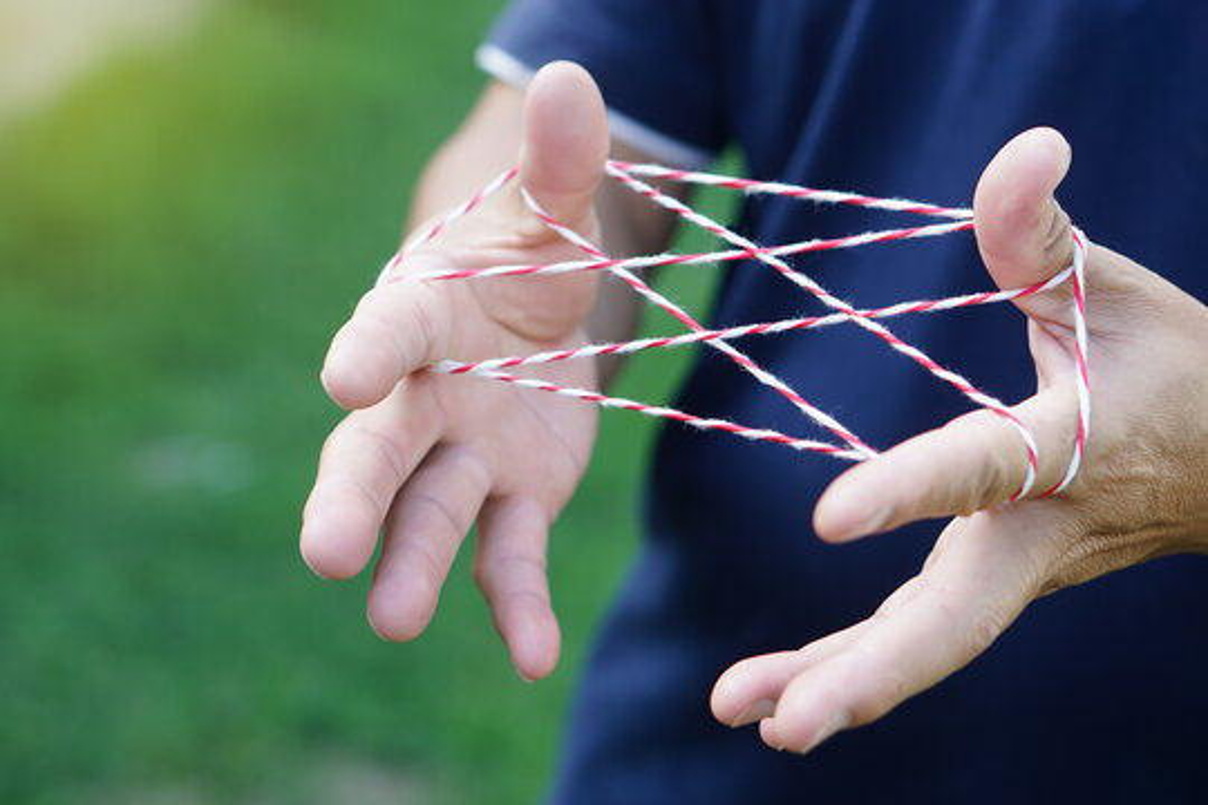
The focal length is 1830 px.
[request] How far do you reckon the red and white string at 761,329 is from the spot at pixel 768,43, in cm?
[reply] 15.7 cm
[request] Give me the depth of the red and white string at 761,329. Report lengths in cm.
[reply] 58.6 cm
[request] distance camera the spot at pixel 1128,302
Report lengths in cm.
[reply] 53.4 cm
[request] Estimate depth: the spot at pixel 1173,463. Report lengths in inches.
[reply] 21.3 in
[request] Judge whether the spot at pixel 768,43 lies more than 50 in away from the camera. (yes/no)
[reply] no
